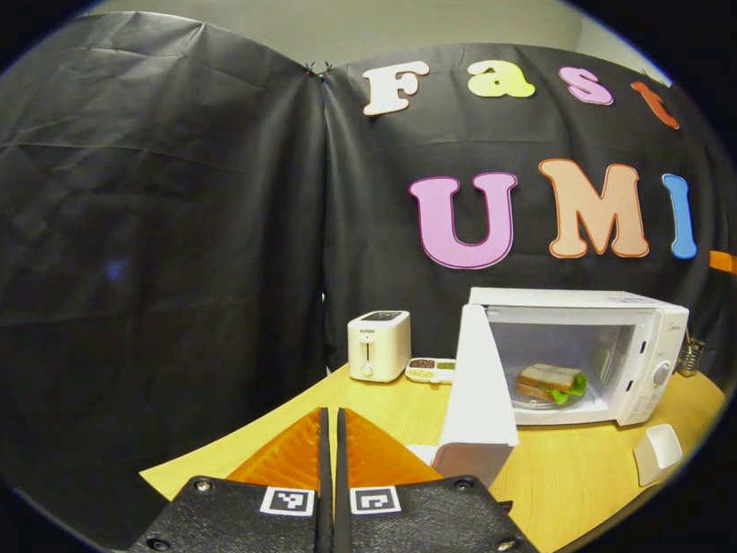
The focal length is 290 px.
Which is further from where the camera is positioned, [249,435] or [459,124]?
[459,124]

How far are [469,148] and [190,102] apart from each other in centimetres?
75.9

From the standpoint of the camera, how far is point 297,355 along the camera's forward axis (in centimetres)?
79.3

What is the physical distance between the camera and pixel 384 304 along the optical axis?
869 mm

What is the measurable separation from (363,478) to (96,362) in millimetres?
523

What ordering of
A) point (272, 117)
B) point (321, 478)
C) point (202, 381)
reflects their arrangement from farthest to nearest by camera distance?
point (272, 117)
point (202, 381)
point (321, 478)

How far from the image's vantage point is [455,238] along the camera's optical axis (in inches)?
29.83

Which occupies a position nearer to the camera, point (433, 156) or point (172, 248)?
point (172, 248)

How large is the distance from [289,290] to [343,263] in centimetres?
20.7

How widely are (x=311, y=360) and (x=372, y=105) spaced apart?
103.7cm

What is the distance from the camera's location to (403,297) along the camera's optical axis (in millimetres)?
842

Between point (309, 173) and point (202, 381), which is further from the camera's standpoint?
point (309, 173)

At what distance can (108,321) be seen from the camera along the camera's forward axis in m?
0.335

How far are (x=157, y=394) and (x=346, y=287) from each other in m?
0.641

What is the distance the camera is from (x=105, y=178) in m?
0.319

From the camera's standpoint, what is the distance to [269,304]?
70.5 cm

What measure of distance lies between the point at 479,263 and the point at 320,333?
54.6cm

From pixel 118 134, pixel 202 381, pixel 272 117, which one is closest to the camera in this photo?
pixel 118 134

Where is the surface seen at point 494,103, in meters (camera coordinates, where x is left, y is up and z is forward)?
(-0.418, 0.609, 0.673)

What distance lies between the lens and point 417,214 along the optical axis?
815 millimetres

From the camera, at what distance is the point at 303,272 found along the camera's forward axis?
0.836 metres

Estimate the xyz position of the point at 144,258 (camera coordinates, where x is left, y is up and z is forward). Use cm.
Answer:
(41.4, 4.3, 41.1)

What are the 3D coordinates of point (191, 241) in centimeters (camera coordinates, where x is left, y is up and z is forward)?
(36.5, 8.7, 50.7)
